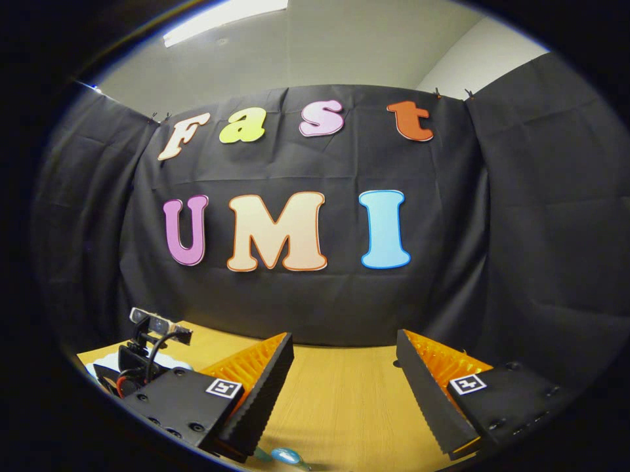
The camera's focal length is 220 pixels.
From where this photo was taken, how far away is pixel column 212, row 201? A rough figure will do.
83 cm
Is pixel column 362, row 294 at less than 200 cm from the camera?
Yes
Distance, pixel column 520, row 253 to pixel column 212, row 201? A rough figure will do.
126 cm
